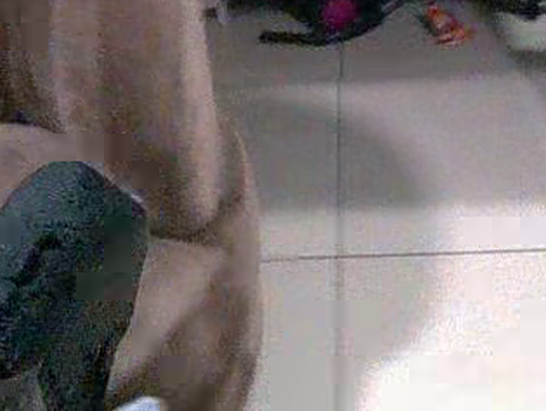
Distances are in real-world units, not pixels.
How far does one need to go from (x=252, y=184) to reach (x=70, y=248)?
76.8cm

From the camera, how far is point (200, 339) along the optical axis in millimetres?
667

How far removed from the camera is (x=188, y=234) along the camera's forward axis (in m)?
0.675

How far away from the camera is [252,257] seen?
77.8 centimetres

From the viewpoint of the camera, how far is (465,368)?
0.934m

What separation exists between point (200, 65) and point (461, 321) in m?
0.562

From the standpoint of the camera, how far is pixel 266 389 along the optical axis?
3.130 feet

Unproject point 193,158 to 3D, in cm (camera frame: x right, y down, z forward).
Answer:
(-7.2, -4.3, 63.8)

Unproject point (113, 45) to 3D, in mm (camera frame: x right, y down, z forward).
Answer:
(-132, -132, 581)

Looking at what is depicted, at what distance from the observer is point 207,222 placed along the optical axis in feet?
2.274

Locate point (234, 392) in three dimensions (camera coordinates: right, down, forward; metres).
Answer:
(-0.044, 0.214, 0.828)

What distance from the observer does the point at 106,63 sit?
0.586 m

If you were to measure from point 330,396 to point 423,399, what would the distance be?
12.1 cm

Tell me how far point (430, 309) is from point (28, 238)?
3.212 feet

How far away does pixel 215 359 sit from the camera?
0.715 metres

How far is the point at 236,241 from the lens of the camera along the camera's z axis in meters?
0.729
